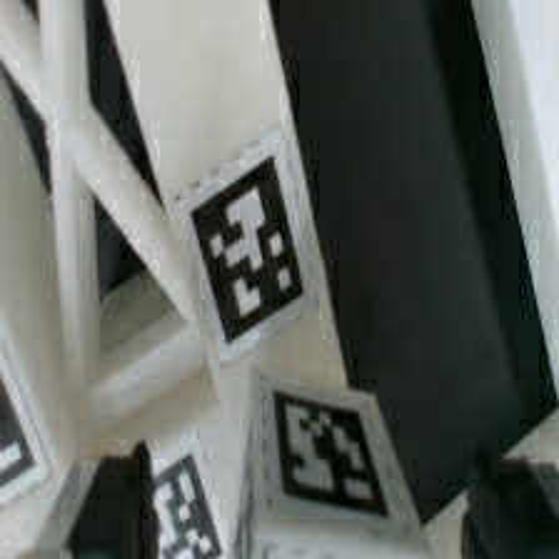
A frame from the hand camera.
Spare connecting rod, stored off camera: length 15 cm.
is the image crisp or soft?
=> It's fairly soft and low-res, though the main tag patterns are still readable.
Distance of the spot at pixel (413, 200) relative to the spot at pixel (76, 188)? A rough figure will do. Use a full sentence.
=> Measured in 3D, the distance from the spot at pixel (76, 188) to the spot at pixel (413, 200) is 15 cm.
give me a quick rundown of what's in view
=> Several white parts carry square black-and-white tags, including a block near the bottom between the dark gripper tips. White crossing bars are at the upper left, and a large plain black area fills much of the right side.
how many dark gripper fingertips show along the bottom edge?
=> two
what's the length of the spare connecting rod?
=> 15 cm
